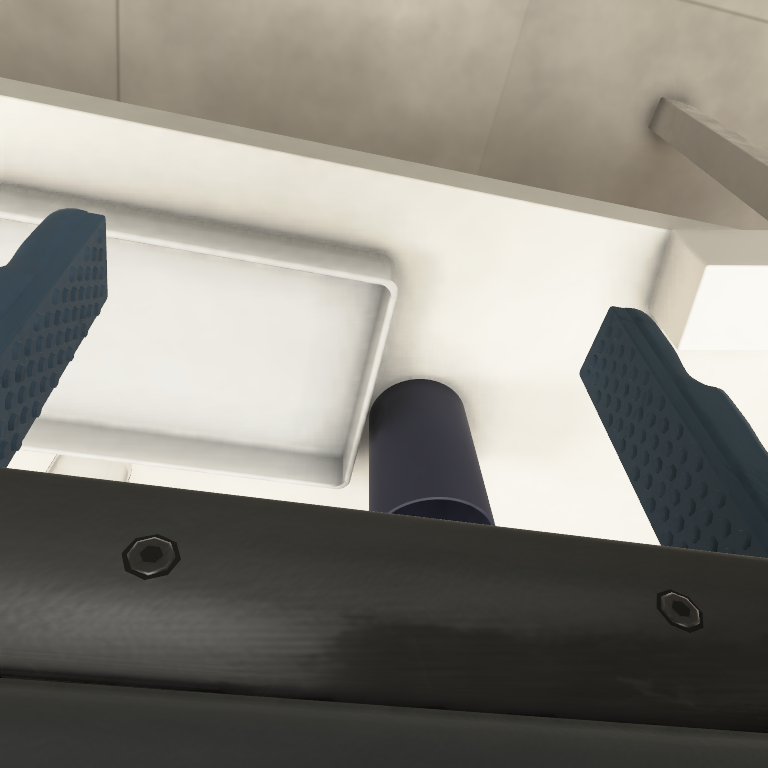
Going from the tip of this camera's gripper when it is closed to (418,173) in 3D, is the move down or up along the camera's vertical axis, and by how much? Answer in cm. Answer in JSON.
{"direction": "up", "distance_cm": 11.3}

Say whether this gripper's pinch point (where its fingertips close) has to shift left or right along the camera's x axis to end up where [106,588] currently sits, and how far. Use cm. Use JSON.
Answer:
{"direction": "left", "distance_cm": 1.8}

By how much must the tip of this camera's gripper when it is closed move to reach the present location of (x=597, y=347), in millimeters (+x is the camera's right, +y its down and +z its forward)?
(54, 10, 5)

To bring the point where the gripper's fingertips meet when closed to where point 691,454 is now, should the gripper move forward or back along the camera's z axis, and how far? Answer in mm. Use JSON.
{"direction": "back", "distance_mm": 35}

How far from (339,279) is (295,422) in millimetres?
126

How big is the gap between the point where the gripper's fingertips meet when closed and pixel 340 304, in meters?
0.304

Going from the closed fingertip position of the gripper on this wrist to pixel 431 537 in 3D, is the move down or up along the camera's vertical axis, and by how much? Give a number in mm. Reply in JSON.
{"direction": "down", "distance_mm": 34}

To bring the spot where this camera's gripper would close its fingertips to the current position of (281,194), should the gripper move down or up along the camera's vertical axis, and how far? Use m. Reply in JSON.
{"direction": "up", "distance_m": 0.097}

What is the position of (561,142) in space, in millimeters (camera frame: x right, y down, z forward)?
(300, -408, 1133)

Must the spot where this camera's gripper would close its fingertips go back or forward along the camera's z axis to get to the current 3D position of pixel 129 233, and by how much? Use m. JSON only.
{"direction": "forward", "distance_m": 0.230}

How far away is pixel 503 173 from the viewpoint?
1161 mm

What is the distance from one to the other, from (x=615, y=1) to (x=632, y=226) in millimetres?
773

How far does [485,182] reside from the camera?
434 millimetres

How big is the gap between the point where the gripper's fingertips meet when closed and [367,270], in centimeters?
26.1

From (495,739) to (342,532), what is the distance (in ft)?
0.074

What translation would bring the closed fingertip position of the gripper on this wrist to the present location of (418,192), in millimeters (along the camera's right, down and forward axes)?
(26, -99, 262)

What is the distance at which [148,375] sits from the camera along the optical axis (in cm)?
47.9

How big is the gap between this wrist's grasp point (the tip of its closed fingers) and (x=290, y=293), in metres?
0.302

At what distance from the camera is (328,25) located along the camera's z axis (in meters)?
1.016

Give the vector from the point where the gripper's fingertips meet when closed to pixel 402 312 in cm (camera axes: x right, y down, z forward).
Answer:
(1.7, -3.1, 31.2)
